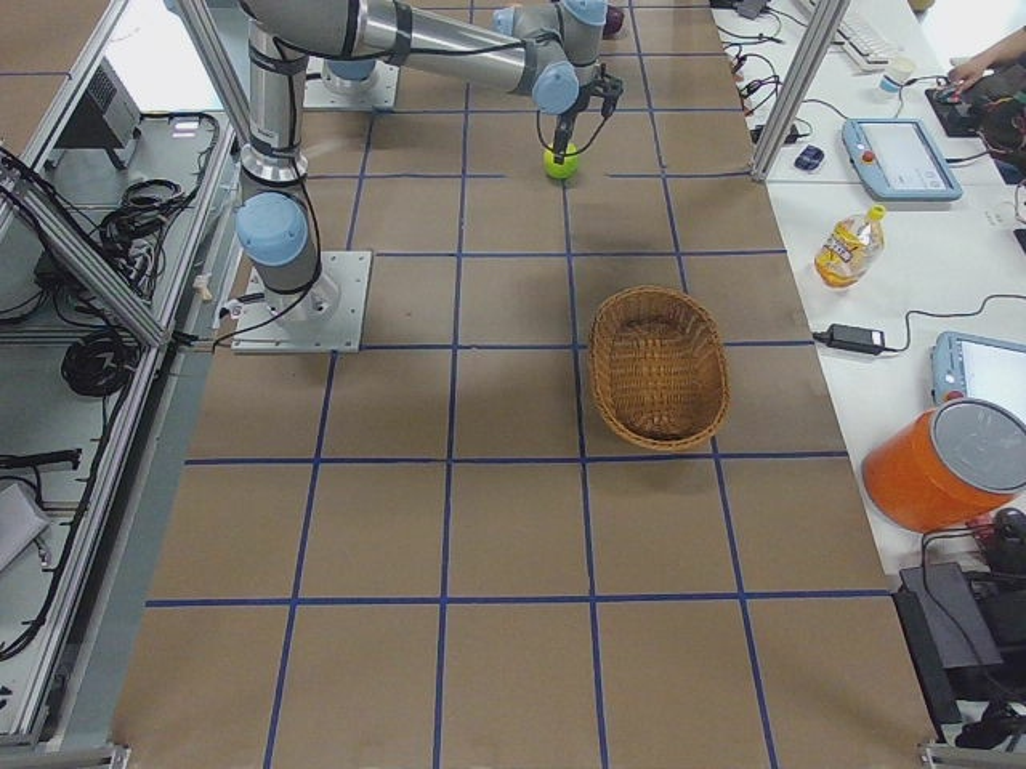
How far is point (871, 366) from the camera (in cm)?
124.3
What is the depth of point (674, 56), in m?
1.647
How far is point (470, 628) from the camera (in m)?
0.925
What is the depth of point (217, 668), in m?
0.898
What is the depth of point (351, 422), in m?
1.101
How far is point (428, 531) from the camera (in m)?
1.001
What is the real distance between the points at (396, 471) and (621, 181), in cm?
86.0
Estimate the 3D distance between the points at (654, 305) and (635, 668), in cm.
65.9
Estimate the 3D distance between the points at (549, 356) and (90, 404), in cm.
156.7
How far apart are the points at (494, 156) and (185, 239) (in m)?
1.377
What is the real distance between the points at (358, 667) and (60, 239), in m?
1.388
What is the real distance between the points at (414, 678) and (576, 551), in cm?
31.5
